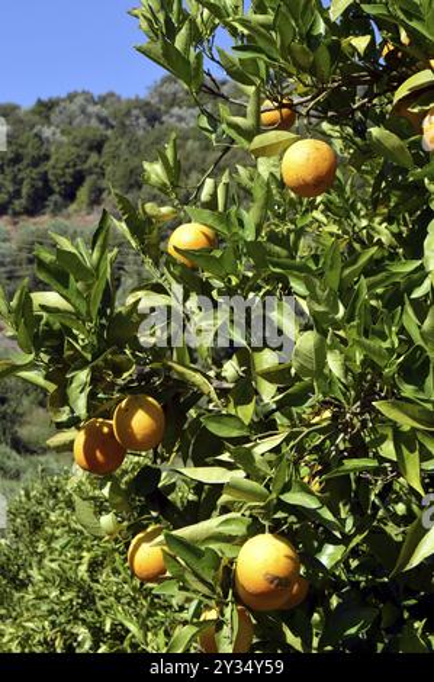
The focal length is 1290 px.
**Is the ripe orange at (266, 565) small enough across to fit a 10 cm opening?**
yes

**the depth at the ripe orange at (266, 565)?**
139 cm

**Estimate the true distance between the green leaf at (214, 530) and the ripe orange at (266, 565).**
12 cm

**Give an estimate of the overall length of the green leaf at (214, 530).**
12 cm

